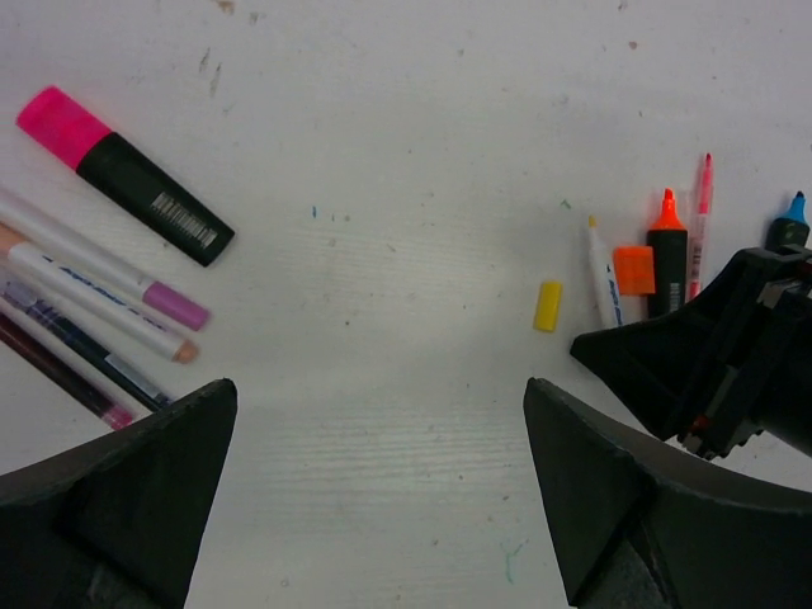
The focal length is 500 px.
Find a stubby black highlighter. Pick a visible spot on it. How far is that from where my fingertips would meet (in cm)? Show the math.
Where the fingertips would meet: pixel (386, 390), depth ≈ 14.8 cm
Stubby black highlighter: pixel (83, 142), depth ≈ 22.7 cm
Forward = object depth - fingertip depth = 22.7 - 14.8 = 7.9 cm
Right of the fingertips ≈ -14.6 cm
Down from the fingertips ≈ -10.1 cm
Total distance = √(forward² + right² + down²) = √(7.9² + (-14.6)² + (-10.1)²) = 19.4 cm
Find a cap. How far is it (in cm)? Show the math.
Location: (52, 117)
Edge pixels: (46, 146), (79, 105)
Size in the image = √((79 - 46)² + (146 - 105)²) = 53 px
Physical size ≈ 2.5 cm
Depth = focal length × physical size / size in the image = 500 × 2.5 / 53 = 23.6 cm
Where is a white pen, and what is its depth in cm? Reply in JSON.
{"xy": [23, 256], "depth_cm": 22.5}
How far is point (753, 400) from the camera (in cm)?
20.5
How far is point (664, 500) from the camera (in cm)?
7.3
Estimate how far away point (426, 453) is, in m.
0.288
